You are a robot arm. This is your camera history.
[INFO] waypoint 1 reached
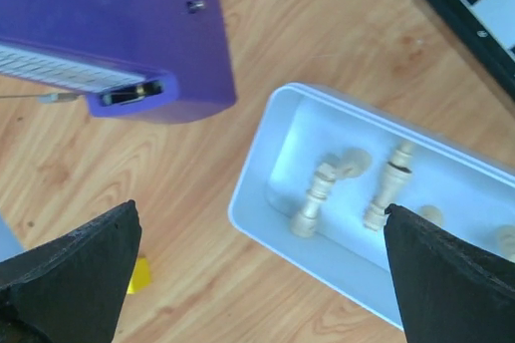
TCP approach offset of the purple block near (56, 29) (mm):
100
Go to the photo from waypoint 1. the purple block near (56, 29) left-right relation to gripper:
left
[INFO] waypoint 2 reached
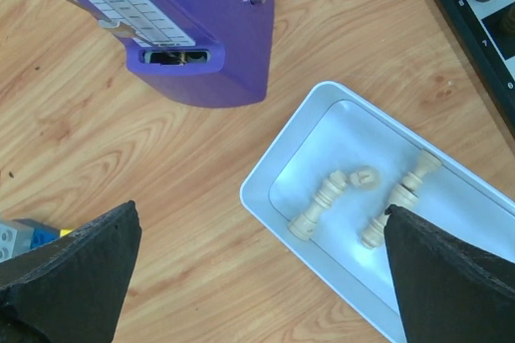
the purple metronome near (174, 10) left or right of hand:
left
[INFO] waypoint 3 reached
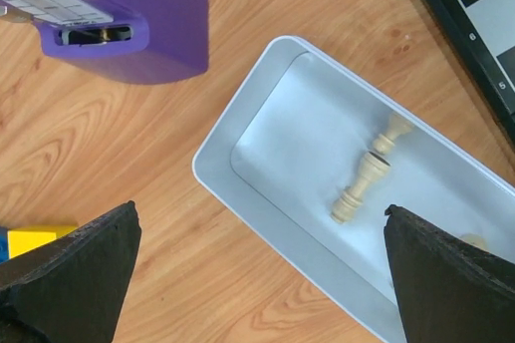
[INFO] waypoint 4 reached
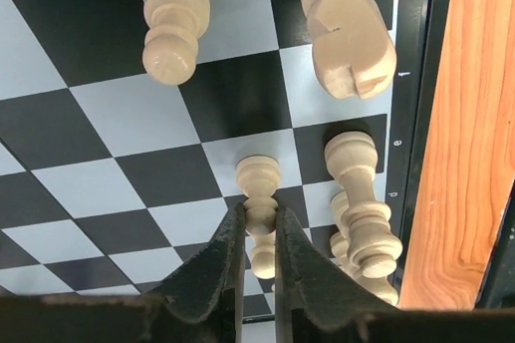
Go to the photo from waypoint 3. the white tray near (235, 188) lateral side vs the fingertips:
left
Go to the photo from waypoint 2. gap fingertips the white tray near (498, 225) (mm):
197
